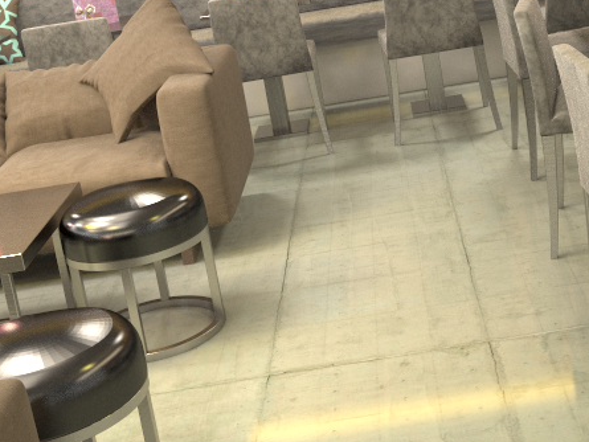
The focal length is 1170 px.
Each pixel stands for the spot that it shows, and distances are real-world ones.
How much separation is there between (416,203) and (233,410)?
1507 millimetres

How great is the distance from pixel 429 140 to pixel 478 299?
180 centimetres

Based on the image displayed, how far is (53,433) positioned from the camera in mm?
2368

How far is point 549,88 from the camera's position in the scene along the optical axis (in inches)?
137

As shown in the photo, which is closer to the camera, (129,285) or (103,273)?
(129,285)

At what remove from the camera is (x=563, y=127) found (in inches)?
135

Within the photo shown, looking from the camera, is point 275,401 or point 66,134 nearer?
point 275,401

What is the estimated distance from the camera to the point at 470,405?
2.82m

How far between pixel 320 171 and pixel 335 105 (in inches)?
47.5

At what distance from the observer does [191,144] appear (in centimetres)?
395

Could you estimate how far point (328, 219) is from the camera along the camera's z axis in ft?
14.2

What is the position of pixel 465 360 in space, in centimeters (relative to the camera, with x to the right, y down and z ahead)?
(44, 35, 304)

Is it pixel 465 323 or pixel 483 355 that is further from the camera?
pixel 465 323

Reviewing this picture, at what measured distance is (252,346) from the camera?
3.38 m

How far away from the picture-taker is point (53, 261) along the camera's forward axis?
175 inches

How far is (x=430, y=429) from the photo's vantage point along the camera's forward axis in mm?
2752

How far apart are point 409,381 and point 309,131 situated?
2.77m

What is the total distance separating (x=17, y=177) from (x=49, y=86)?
515 mm

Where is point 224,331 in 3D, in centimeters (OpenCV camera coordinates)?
(-20, 32, 352)

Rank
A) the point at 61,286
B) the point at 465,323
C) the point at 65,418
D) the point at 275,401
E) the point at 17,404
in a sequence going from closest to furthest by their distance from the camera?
1. the point at 17,404
2. the point at 65,418
3. the point at 275,401
4. the point at 465,323
5. the point at 61,286

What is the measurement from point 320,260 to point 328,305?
0.39 meters

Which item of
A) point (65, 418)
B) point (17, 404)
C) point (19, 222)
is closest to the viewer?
point (17, 404)

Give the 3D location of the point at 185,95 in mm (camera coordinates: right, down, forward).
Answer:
(-361, -415, 3904)
